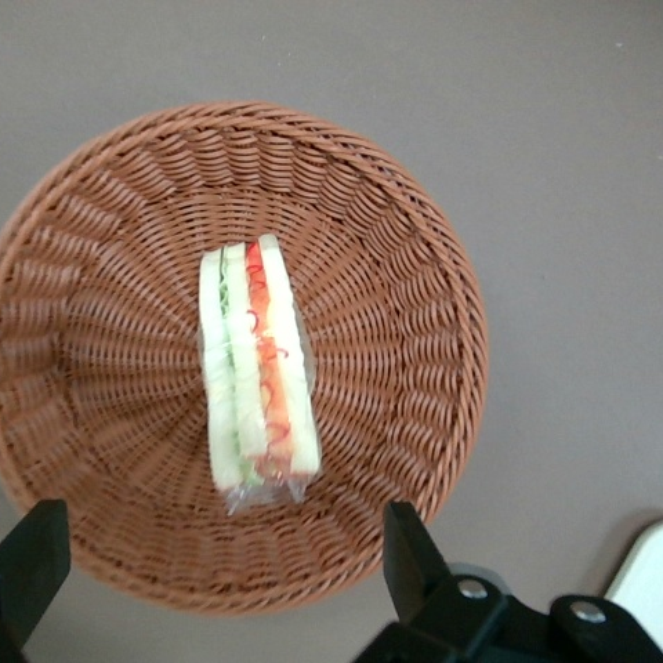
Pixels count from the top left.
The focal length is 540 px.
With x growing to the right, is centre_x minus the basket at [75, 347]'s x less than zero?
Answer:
No.
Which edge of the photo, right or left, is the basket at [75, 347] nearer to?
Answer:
Left.
